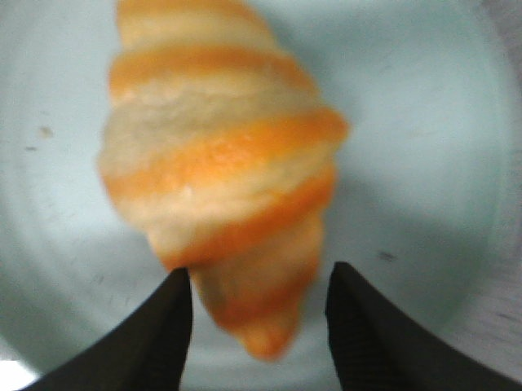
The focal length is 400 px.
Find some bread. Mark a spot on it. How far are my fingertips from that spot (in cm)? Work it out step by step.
Where the fingertips would meet: at (266, 295), depth ≈ 11.7 cm
Bread: at (215, 175), depth ≈ 11.7 cm
Forward = object depth - fingertip depth = 11.7 - 11.7 = 0.0 cm
Right of the fingertips ≈ -1.5 cm
Down from the fingertips ≈ -3.5 cm
Total distance = √(forward² + right² + down²) = √(0.0² + (-1.5)² + (-3.5)²) = 3.8 cm
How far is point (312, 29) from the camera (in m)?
0.170
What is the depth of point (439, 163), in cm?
16.8
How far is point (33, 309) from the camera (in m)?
0.140
